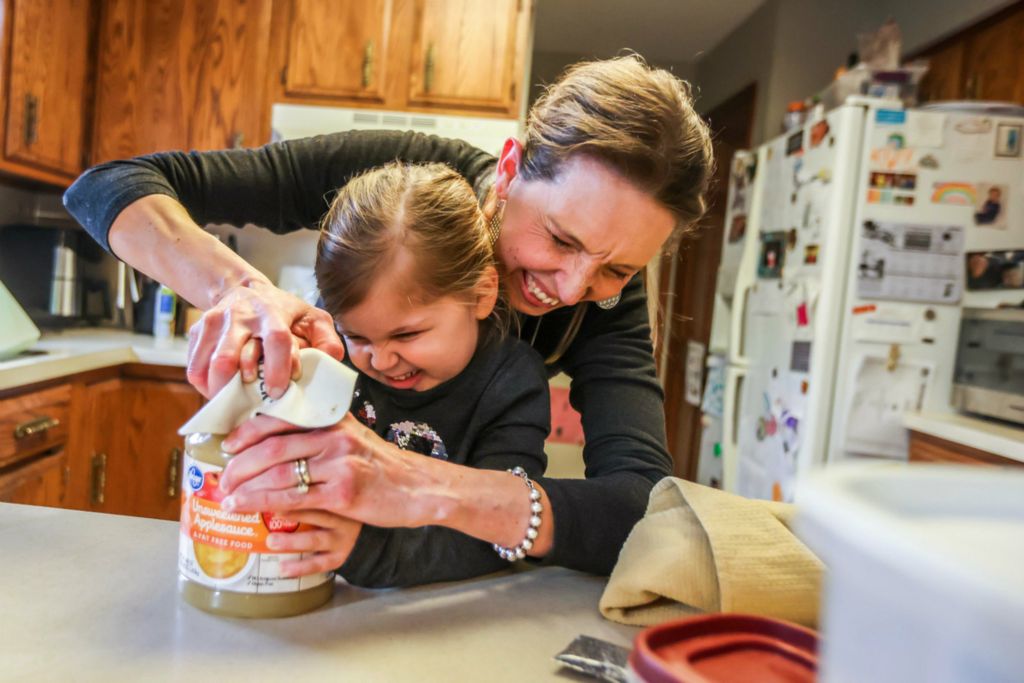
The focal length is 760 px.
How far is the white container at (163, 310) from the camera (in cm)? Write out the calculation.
Edge pixels: (167, 286), (162, 341)
Actual size: about 18.9 cm
Size in the image = sqrt((167 - 162)^2 + (341 - 286)^2) = 55 px
Depth = focal length * actual size / size in the image = 760 * 18.9 / 55 = 261.2 cm
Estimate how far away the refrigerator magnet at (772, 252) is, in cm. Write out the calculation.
Edge pixels: (774, 231), (770, 279)
Actual size: about 19.2 cm
Size in the image = sqrt((774 - 770)^2 + (279 - 231)^2) = 48 px
Depth = focal length * actual size / size in the image = 760 * 19.2 / 48 = 304.0 cm
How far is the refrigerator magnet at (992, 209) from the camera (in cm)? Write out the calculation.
Edge pixels: (992, 184), (992, 227)
Actual size: about 13.8 cm
Size in the image = 227 - 184 = 43 px
Depth = focal length * actual size / size in the image = 760 * 13.8 / 43 = 243.9 cm
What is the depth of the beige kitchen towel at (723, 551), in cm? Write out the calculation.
Edge pixels: (603, 589), (822, 588)
Actual size: about 17.6 cm
Size in the image = sqrt((822 - 603)^2 + (589 - 588)^2) = 219 px
Depth = focal length * actual size / size in the image = 760 * 17.6 / 219 = 61.1 cm
